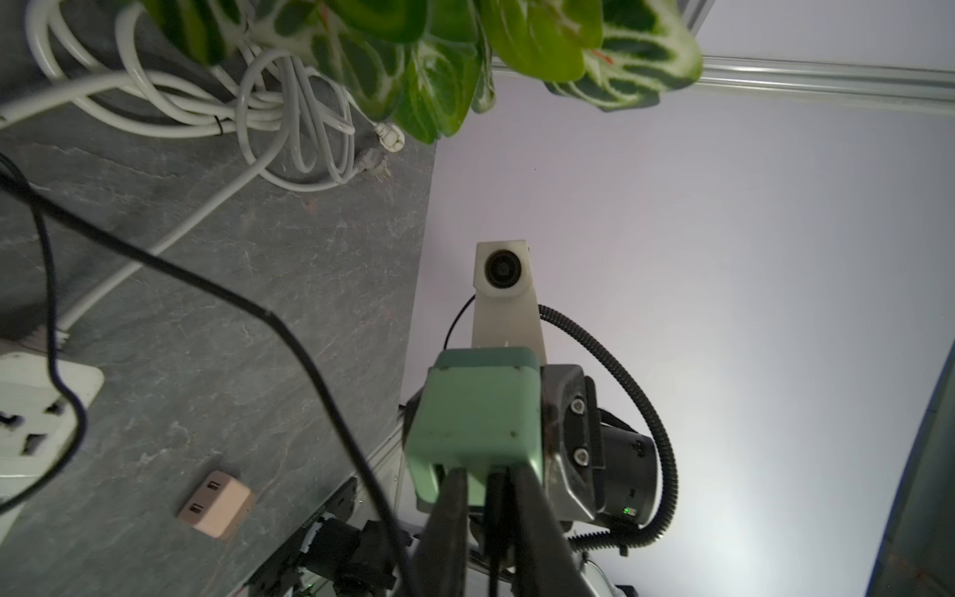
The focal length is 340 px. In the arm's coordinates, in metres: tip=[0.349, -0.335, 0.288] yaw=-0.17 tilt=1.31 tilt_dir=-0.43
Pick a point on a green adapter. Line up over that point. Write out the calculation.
Green adapter: pixel (476, 407)
Spot straight below the gripper: (482, 483)
Gap right in the image ~ 0.014 m
Gap up in the image ~ 0.012 m
Image right, in the arm's axes = (cos(yaw), sin(yaw)) = (cos(-0.17), sin(-0.17)) = (0.986, -0.169)
Image up, in the arm's axes = (-sin(yaw), cos(yaw)) = (0.169, 0.986)
Move = gap right * image right + gap up * image up = 0.014 * (0.986, -0.169) + 0.012 * (0.169, 0.986) = (0.016, 0.009) m
New position = tip + move = (0.349, -0.335) + (0.016, 0.009) = (0.365, -0.326) m
Length of the move = sqrt(0.016**2 + 0.009**2) = 0.018 m
Lined up before the move (within 0.02 m)? 0.018 < 0.02, so yes
